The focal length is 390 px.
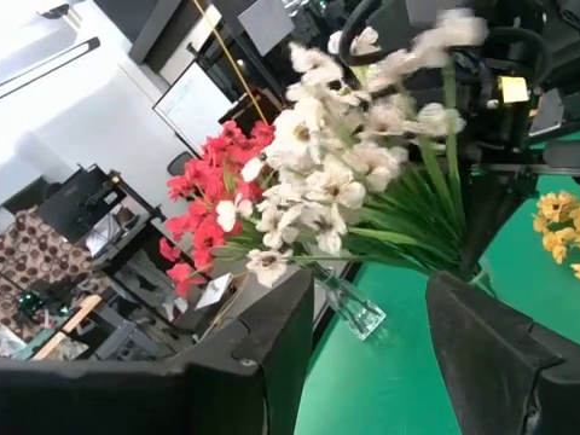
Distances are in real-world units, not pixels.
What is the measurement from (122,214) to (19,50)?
1944 mm

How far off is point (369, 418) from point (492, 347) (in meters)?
0.45

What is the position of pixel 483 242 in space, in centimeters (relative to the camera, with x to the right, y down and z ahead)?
(14.6, 1.9, 28.2)

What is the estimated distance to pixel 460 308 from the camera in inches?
3.14

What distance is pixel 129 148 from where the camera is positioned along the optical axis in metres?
4.22

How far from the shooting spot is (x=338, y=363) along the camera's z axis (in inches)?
22.50

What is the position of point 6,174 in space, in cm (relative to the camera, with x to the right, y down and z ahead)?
(-262.2, -39.8, 385.6)

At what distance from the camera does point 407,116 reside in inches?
10.07

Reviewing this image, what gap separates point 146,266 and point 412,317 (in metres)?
3.17

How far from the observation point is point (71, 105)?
159.42 inches

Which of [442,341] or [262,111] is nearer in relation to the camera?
[442,341]

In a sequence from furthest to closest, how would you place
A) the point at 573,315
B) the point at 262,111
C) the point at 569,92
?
the point at 262,111 → the point at 569,92 → the point at 573,315

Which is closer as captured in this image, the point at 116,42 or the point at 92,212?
the point at 92,212

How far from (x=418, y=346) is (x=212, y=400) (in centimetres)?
49.8

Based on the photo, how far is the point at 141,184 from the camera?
13.951ft

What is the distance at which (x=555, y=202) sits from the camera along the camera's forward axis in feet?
1.46

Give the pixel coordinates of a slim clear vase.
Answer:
(359, 315)

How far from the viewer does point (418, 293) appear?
0.57 m
